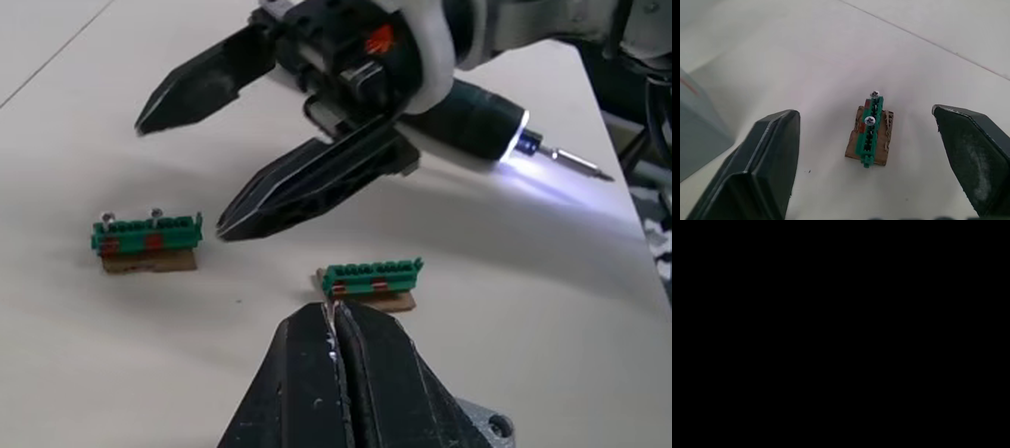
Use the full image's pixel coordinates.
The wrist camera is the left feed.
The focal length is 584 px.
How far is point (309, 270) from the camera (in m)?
0.28
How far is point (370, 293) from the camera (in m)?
0.27
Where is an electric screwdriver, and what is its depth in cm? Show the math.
Pixel: (480, 134)
Edges: (502, 157), (523, 108)
Size in the image = √((523 - 502)² + (157 - 108)²) = 53 px
Real size ≈ 3.2 cm
Distance from the camera = focal length · real size / size in the image = 584 · 3.2 / 53 = 35.3 cm
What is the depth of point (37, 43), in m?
0.38
